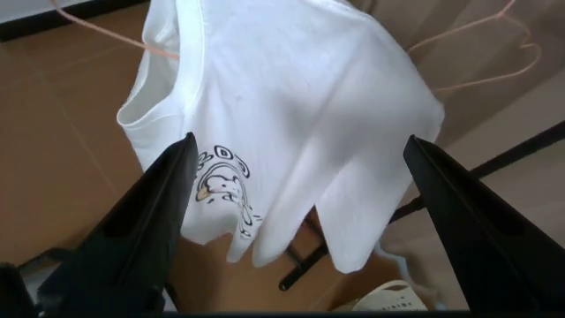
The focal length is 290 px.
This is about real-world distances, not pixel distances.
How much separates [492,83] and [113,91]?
1.54 m

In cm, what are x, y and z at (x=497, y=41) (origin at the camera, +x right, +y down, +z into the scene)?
(46.7, -25.5, 61.5)

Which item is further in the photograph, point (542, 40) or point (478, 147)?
point (478, 147)

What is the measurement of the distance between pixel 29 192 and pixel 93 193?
0.23 m

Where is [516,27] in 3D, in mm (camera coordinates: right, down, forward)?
(474, -265, 576)

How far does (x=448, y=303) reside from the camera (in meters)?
1.30

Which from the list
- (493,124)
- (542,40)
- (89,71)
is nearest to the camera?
(542,40)

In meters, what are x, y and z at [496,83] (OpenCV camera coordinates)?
(0.492, -0.173, 0.651)

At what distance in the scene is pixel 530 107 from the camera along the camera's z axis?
2.015 feet

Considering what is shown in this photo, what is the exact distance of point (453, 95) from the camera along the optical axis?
765 mm

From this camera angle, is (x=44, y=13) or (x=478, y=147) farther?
(x=44, y=13)

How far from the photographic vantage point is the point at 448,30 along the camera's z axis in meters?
0.65

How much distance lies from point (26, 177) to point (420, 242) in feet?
5.39

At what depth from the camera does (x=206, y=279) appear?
1159mm

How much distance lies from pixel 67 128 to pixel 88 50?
482 mm

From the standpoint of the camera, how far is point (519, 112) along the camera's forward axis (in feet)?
2.07

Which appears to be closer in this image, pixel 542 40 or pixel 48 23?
pixel 542 40

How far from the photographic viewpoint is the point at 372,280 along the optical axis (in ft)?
4.20

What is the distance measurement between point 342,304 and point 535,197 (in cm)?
81.0

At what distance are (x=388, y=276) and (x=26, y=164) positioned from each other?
1.64 meters

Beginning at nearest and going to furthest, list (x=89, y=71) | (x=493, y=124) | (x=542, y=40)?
(x=542, y=40) → (x=493, y=124) → (x=89, y=71)

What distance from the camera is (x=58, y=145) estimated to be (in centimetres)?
125.9

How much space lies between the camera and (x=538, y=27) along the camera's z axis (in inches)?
21.56
